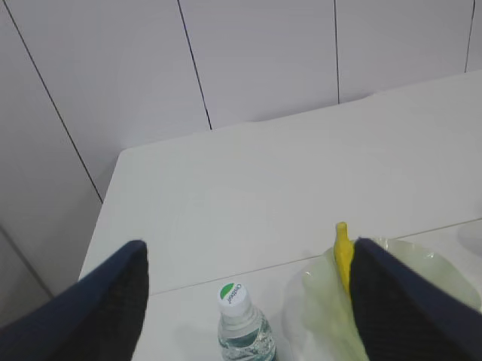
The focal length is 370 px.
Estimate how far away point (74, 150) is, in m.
1.102
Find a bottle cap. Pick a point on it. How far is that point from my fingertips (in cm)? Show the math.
Where the fingertips would meet: at (248, 265), depth: about 12.0 cm
Bottle cap: at (233, 296), depth: about 36.9 cm
Forward = object depth - fingertip depth = 36.9 - 12.0 = 24.9 cm
Right of the fingertips: about -1.0 cm
Down from the fingertips: about 9.6 cm
Straight-line distance = sqrt(forward^2 + right^2 + down^2) = sqrt(24.9^2 + (-1.0)^2 + 9.6^2) = 26.7 cm
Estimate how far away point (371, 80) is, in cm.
111.3
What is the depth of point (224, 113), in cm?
109.9
